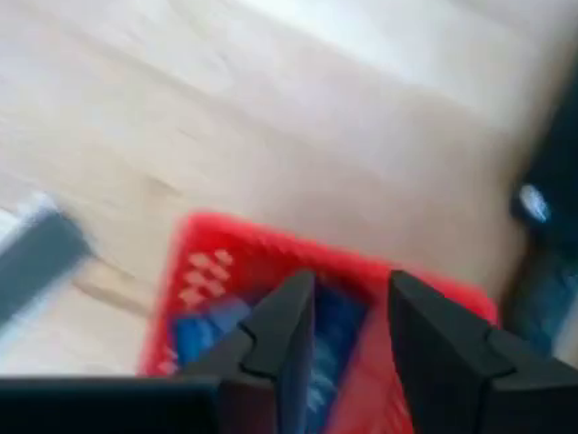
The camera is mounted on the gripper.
Operator: Camera-to-spot at (353, 72) range (millimetres)?
Robot: 203
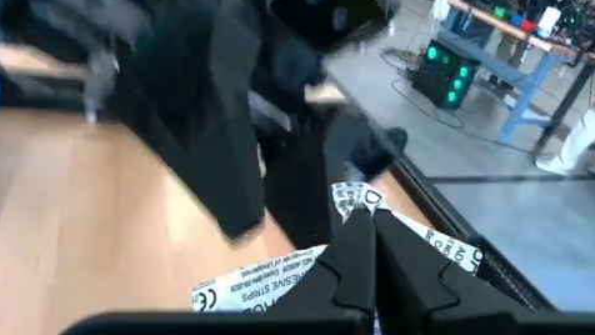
Operator: Camera-to-spot at (173, 46) range (millimetres)?
Robot: 143
